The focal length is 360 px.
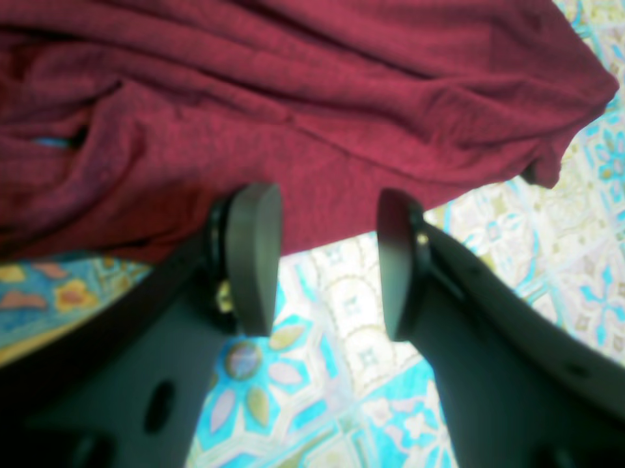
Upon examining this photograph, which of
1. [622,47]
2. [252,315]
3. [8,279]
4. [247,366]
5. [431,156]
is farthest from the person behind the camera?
[622,47]

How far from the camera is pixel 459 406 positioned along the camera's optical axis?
0.076m

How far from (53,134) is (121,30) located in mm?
53

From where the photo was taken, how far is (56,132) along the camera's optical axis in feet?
0.473

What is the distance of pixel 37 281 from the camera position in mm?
133

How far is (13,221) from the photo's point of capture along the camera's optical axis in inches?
5.04

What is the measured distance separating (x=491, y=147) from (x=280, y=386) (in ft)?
0.658

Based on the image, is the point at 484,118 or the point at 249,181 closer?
the point at 249,181

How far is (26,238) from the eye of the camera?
13.2cm

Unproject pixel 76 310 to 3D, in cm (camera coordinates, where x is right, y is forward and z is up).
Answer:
(-8.9, 13.6, -2.9)

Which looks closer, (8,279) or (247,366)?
(8,279)

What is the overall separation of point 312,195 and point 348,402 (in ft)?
0.340

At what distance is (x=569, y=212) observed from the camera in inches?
10.72

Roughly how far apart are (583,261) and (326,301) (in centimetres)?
22.2

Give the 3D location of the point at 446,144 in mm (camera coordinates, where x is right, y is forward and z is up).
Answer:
(84, 221, 56)

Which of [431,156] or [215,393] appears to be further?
[431,156]

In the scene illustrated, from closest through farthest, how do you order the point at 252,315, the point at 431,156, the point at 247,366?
the point at 252,315, the point at 247,366, the point at 431,156

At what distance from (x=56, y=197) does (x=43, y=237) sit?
0.052 feet

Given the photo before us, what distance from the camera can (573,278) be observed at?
260 millimetres

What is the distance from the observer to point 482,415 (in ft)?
0.222

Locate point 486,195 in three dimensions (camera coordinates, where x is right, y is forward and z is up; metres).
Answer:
(0.117, 0.237, 0.026)

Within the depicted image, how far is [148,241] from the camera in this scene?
0.150 metres

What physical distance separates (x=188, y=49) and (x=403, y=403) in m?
0.205
